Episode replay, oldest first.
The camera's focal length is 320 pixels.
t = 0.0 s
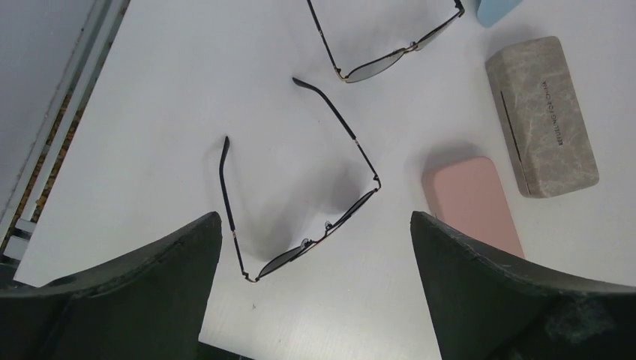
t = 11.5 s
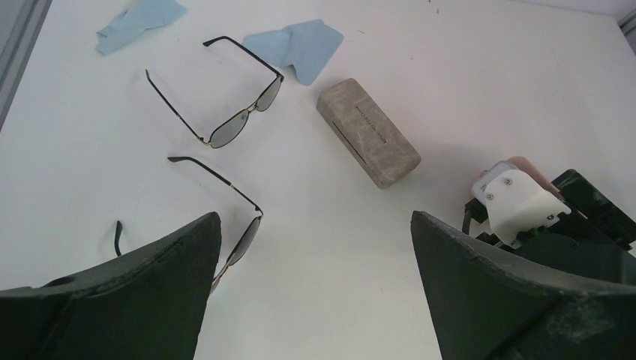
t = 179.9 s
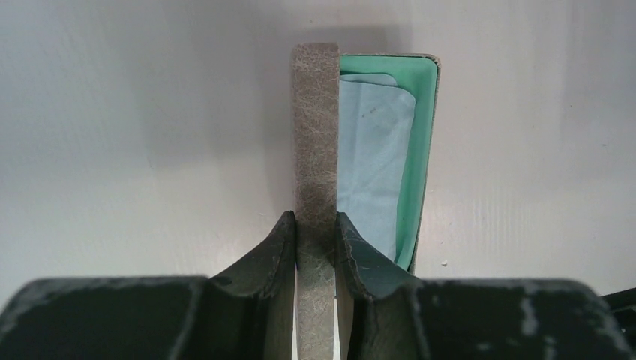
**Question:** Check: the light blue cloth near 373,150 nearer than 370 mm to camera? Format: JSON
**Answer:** {"estimate": true}

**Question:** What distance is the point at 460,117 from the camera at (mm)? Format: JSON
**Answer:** {"estimate_mm": 226}

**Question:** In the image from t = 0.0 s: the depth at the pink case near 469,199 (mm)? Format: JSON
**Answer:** {"estimate_mm": 316}

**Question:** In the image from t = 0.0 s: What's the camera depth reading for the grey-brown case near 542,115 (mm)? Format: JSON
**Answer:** {"estimate_mm": 321}

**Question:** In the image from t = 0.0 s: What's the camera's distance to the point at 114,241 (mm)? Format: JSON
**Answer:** {"estimate_mm": 320}

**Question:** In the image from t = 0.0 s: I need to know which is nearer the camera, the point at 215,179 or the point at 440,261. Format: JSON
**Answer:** {"estimate": "point at 440,261"}

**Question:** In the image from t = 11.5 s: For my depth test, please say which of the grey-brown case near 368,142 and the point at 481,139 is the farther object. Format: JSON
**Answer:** {"estimate": "point at 481,139"}

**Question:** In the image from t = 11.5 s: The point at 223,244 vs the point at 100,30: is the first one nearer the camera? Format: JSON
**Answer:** {"estimate": true}

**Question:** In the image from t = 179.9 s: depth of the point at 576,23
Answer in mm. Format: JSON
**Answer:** {"estimate_mm": 223}

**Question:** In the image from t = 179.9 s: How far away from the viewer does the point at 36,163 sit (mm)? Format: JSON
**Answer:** {"estimate_mm": 192}

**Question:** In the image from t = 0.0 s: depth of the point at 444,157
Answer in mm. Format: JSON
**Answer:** {"estimate_mm": 346}

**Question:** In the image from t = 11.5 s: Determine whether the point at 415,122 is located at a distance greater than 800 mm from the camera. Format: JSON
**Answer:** {"estimate": false}

